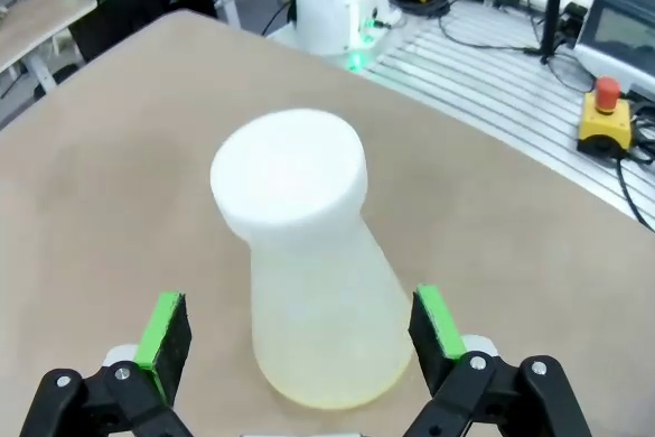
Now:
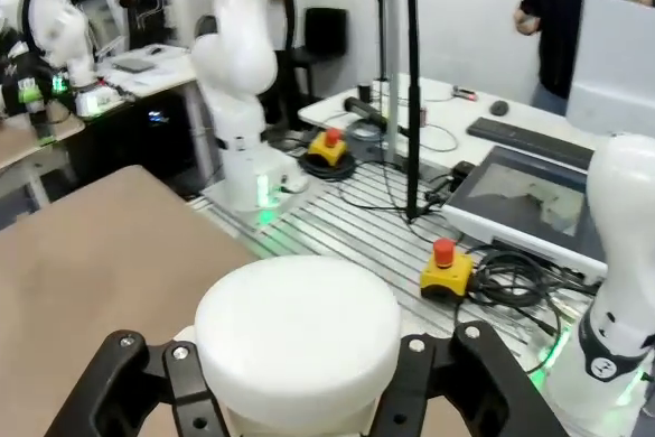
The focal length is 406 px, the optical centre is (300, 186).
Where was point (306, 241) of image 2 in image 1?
[419, 85]
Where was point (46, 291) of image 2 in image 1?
[78, 186]
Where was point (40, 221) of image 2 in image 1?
[59, 97]
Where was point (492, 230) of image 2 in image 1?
[632, 77]
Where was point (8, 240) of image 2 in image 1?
[17, 131]
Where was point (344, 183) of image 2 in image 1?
[442, 21]
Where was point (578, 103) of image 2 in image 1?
out of view
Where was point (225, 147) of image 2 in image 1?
out of view
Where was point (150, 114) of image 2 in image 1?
out of view
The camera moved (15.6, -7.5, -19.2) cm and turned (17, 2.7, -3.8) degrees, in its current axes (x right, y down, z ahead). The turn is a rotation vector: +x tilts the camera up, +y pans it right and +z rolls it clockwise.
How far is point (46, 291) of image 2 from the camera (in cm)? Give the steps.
Same point in image 1: (78, 186)
Lens distortion: too large to triangulate
Depth ≈ 56.4 cm
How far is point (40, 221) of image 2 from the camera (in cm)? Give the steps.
Same point in image 1: (59, 97)
Lens distortion: too large to triangulate
Depth ≈ 74.3 cm
